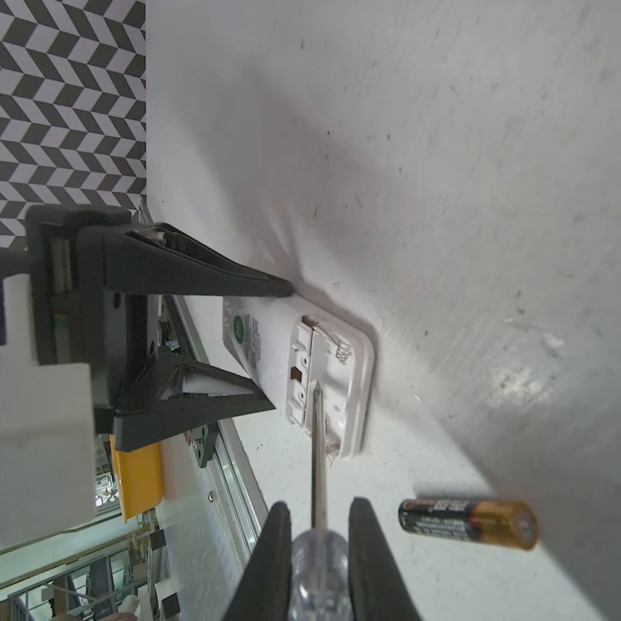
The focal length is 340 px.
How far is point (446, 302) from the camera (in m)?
0.102
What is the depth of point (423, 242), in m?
0.106
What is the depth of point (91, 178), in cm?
51.6
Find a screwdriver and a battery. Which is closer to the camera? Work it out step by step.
Screwdriver: pixel (321, 596), depth ≈ 6.1 cm
Battery: pixel (497, 522), depth ≈ 9.0 cm
Comparison: 6.1 < 9.0
Answer: screwdriver
